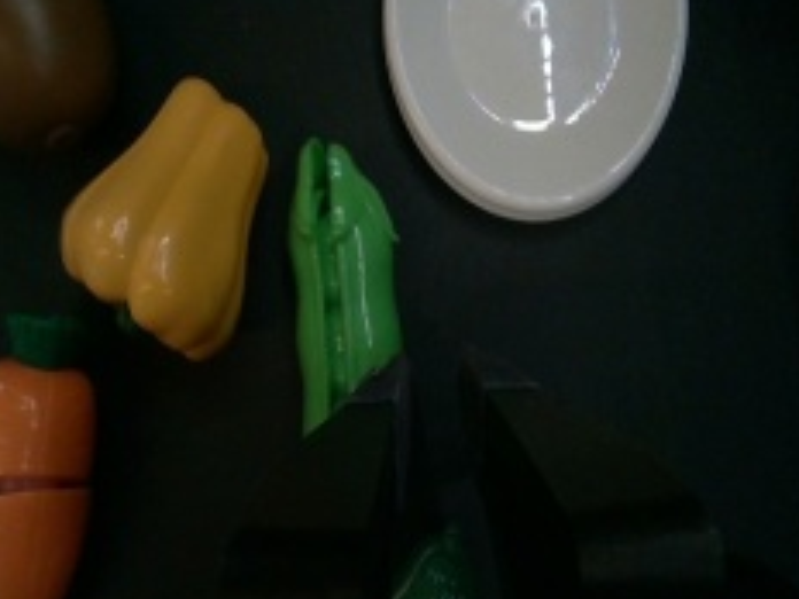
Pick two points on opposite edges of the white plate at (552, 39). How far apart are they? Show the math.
Actual size ≈ 10.4 cm
Opposite edges: (387, 48), (683, 48)
Size in the image = 683 − 387 = 296 px
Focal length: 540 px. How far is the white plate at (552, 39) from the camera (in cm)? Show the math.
Depth = focal length × actual size / size in the image = 540 × 10.4 / 296 = 19.0 cm
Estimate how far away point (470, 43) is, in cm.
18.9
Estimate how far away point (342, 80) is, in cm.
19.1
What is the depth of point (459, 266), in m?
0.190
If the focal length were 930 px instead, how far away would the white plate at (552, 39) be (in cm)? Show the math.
Depth = focal length × actual size / size in the image = 930 × 10.4 / 296 = 32.7 cm
